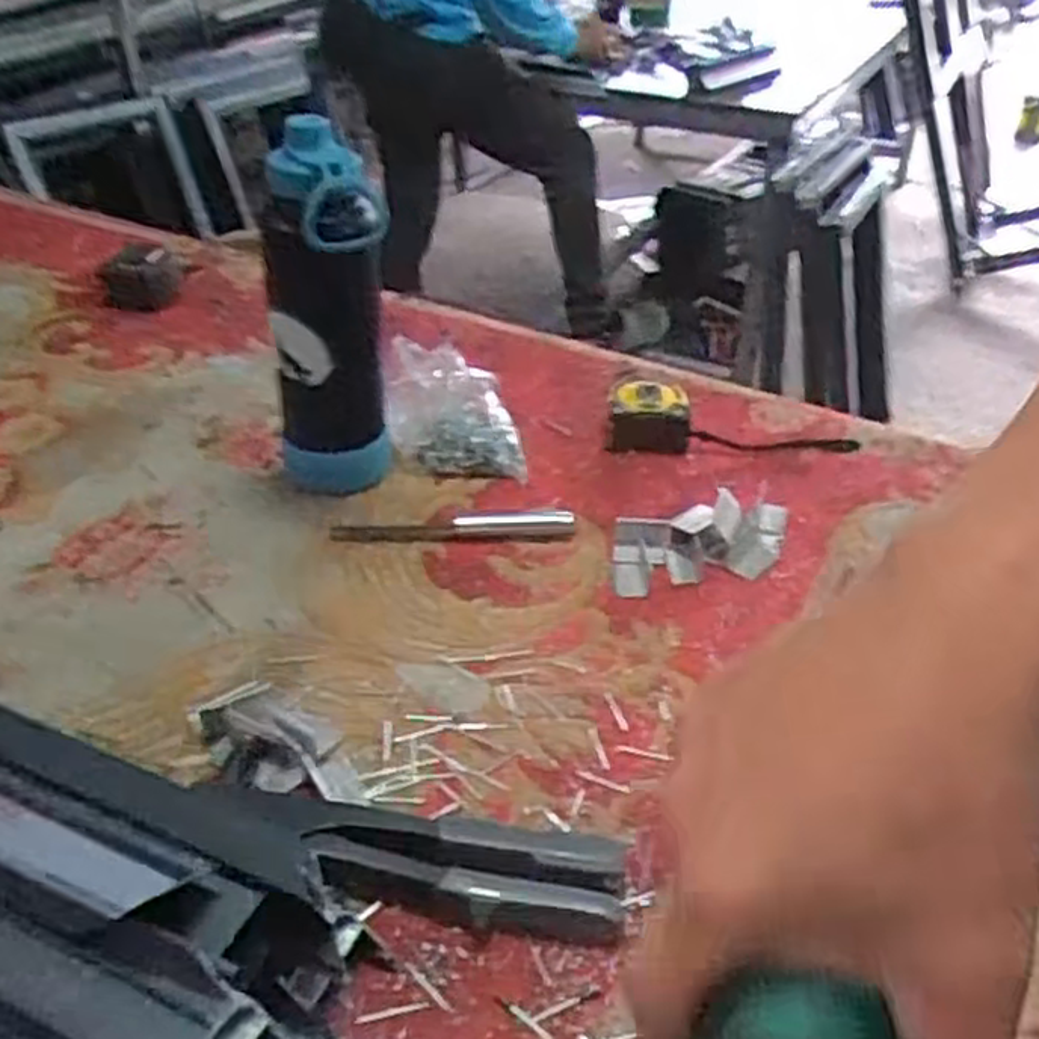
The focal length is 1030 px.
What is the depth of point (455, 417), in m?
0.86
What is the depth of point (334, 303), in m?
0.78
